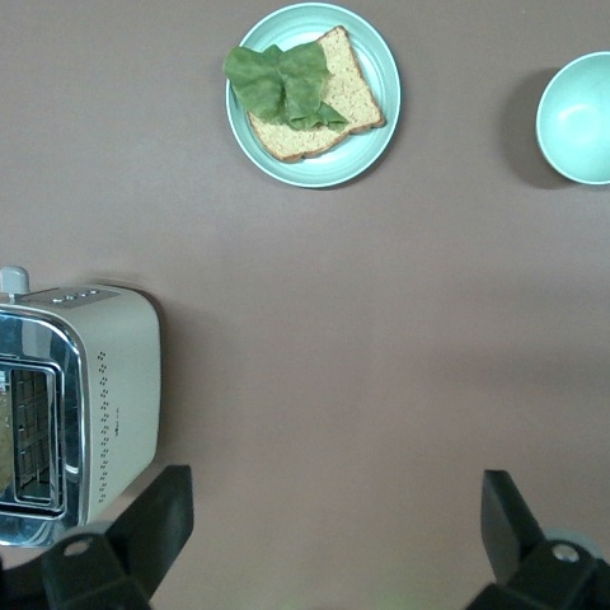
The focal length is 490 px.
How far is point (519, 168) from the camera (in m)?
0.582
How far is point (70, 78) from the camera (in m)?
0.585
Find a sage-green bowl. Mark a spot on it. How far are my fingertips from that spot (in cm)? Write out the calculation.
Where the fingertips would meet: pixel (337, 496), depth ≈ 16.4 cm
Sage-green bowl: pixel (603, 107), depth ≈ 55.4 cm
Forward = object depth − fingertip depth = 55.4 − 16.4 = 39.0 cm
Right of the fingertips ≈ 27.6 cm
Down from the fingertips ≈ -29.2 cm
Distance = √(forward² + right² + down²) = √(39.0² + 27.6² + (-29.2)²) = 56.0 cm
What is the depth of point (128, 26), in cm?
57.3
